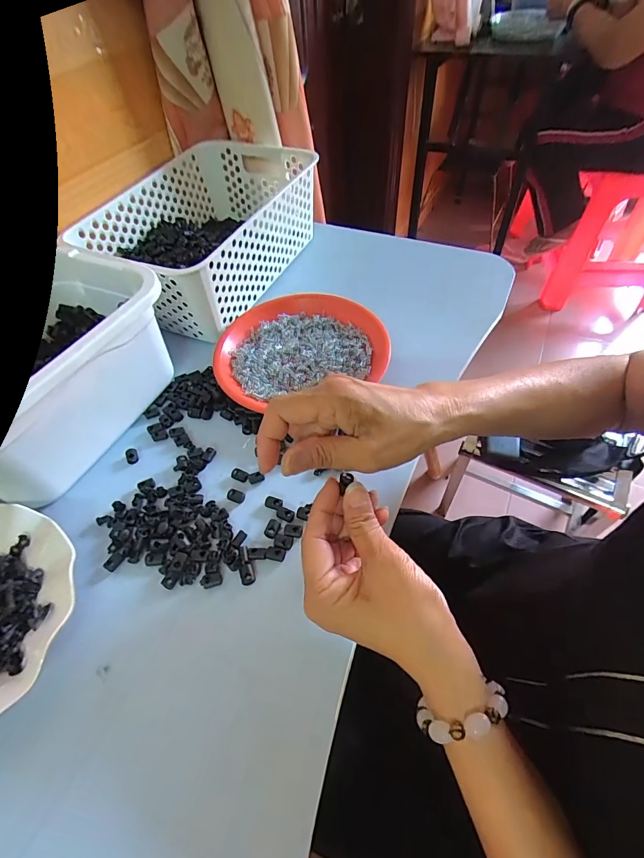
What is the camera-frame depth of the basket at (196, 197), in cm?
54.0
